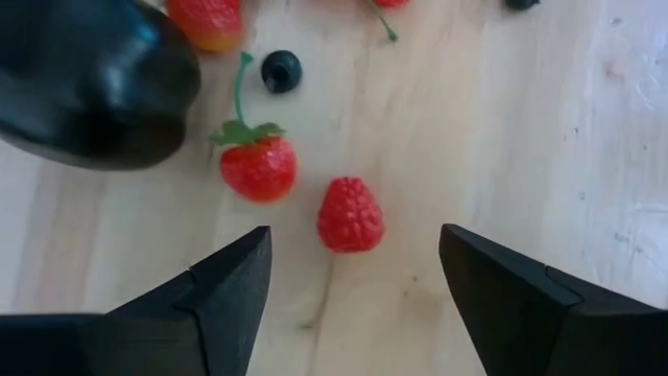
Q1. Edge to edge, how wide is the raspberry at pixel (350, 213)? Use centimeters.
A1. 2.2 centimeters

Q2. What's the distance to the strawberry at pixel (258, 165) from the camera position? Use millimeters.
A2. 116 millimeters

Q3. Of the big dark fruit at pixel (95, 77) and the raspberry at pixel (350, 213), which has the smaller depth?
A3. The big dark fruit

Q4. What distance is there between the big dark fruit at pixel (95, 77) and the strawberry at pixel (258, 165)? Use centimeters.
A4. 5.1 centimeters

